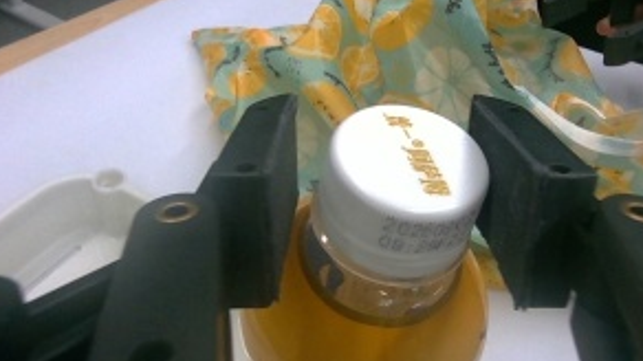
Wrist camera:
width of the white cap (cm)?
2.9 cm
